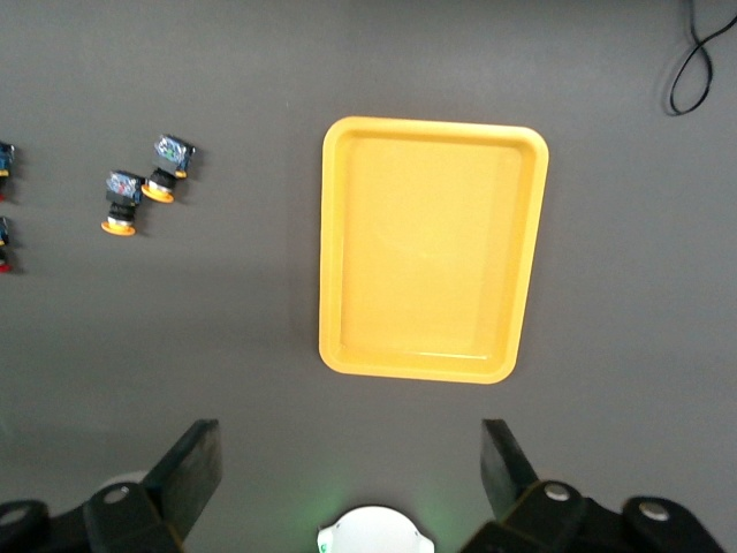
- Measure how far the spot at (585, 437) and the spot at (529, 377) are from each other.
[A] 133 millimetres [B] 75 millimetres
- A
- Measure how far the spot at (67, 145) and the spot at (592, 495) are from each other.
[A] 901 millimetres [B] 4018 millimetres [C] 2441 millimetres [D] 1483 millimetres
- A
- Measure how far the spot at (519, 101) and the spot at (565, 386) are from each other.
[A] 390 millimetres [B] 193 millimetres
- A
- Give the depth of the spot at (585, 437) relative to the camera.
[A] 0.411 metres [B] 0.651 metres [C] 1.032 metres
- B
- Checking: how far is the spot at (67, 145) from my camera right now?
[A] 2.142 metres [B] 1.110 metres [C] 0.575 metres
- C
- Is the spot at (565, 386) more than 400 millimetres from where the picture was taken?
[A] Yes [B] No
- A
